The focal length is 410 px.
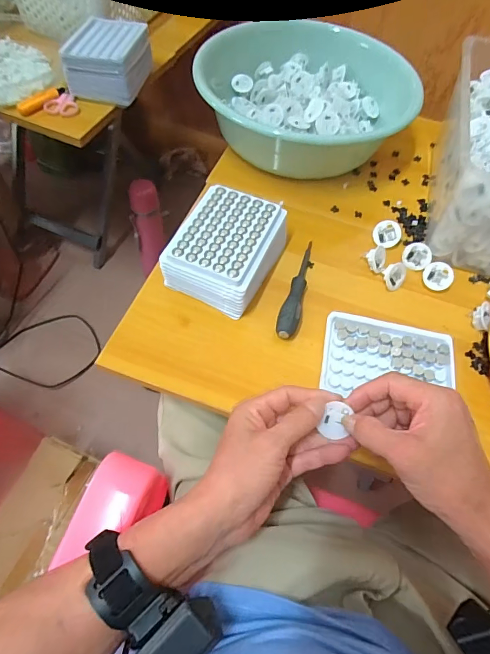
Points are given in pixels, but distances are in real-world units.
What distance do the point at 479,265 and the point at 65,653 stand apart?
0.53 metres

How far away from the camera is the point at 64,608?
25.9 cm

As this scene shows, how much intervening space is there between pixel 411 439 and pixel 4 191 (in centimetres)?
83.5

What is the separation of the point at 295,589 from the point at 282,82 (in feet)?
2.01

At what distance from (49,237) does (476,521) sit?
3.436 ft

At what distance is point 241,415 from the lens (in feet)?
1.10

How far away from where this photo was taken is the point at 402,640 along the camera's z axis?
0.32m

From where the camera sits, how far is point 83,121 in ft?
1.92

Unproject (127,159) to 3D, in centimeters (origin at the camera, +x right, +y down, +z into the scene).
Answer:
(-26.8, -38.1, 92.8)

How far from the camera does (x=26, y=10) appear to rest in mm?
619

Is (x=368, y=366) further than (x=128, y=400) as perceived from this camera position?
No

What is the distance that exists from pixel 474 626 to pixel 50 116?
2.367ft

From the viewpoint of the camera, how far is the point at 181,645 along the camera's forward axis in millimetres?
261

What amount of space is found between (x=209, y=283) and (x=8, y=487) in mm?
506

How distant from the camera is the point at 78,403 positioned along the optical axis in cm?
87.1

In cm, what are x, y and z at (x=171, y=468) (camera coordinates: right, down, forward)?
(-7.3, 13.9, 40.3)

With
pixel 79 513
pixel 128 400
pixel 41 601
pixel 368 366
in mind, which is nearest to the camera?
pixel 41 601

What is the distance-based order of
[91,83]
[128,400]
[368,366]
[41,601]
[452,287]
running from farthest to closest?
[128,400]
[91,83]
[452,287]
[368,366]
[41,601]

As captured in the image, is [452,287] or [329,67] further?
[329,67]

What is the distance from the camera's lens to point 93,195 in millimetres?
1183

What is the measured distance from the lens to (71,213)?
46.49 inches

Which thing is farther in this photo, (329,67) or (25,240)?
(25,240)

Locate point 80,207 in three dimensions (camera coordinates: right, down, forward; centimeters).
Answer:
(-48.1, -35.0, 119.5)
